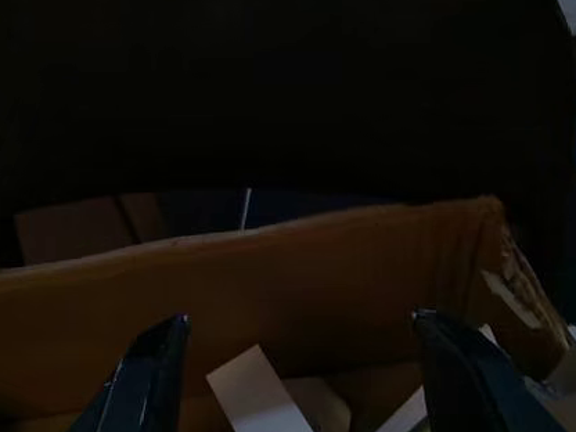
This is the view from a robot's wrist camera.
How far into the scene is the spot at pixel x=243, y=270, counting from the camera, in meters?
about 0.362 meters
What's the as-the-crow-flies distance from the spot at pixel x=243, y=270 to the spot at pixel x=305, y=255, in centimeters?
about 4.1 centimeters
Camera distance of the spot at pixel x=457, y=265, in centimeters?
about 37.7 centimeters
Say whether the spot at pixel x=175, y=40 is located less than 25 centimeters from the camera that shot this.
no
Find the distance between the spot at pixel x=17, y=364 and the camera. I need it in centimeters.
about 40.0 centimeters
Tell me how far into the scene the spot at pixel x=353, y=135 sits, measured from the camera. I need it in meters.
about 0.357 meters
